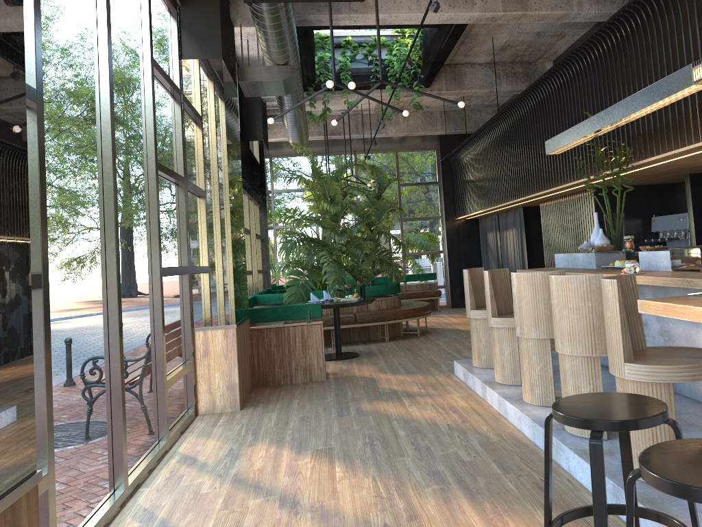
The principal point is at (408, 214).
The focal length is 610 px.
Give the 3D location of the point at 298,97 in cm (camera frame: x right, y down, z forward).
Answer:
(-152, -161, 834)

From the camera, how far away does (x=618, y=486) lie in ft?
9.47

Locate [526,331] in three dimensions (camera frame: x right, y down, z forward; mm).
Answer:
(862, 859, 4474)

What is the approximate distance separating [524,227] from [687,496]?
9.79 m

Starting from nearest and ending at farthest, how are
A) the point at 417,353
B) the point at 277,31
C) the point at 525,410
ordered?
the point at 525,410 < the point at 277,31 < the point at 417,353

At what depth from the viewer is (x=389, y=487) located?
3457 millimetres

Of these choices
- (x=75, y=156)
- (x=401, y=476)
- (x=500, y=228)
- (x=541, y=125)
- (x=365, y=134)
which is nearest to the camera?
(x=75, y=156)

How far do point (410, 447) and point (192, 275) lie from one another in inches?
105

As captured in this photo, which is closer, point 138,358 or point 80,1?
point 80,1

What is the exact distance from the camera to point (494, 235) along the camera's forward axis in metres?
12.7

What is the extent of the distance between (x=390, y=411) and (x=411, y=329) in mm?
5552

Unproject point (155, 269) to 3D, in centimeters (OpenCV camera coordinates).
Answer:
(-189, 41, 455)

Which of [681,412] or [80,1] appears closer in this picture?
[80,1]

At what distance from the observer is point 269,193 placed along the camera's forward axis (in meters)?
10.4

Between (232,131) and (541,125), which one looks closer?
(232,131)

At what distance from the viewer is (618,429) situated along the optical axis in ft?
6.78

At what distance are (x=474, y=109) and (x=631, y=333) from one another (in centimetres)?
1086

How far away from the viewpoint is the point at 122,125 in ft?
13.3

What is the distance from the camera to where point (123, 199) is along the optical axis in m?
3.99

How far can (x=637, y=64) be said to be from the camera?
5.95m

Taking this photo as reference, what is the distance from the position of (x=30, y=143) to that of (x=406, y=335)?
25.2ft

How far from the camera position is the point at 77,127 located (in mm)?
3282

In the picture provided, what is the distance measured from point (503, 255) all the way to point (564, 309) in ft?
28.4
